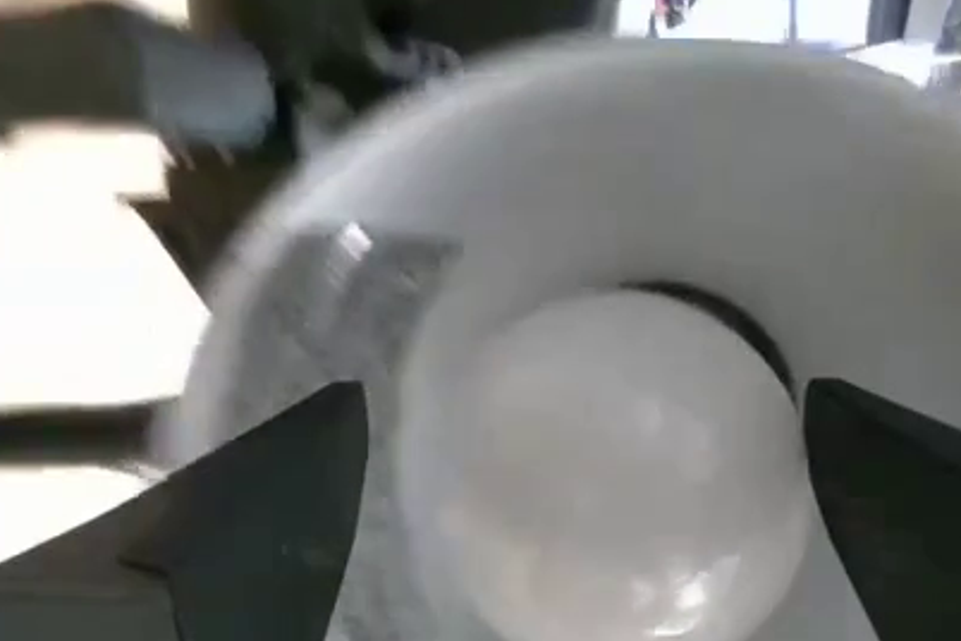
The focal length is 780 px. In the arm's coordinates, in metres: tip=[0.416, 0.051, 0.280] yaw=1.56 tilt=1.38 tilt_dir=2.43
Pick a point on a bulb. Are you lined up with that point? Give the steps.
Bulb: at (627, 515)
Where the gripper would land if lowered vertically: left of the image
Gap right in the image ~ 0.021 m
Gap up in the image ~ -0.010 m
Image right, in the arm's axes = (cos(yaw), sin(yaw)) = (cos(1.56), sin(1.56)) = (0.011, 1.000)
Image up, in the arm's axes = (-sin(yaw), cos(yaw)) = (-1.000, 0.011)
Move = gap right * image right + gap up * image up = 0.021 * (0.011, 1.000) + (-0.010) * (-1.000, 0.011) = (0.010, 0.021) m
New position = tip + move = (0.416, 0.051) + (0.010, 0.021) = (0.426, 0.072) m
Length of the move = sqrt(0.010**2 + 0.021**2) = 0.023 m
Lined up (within 0.02 m)? 0.023 >= 0.02, so no
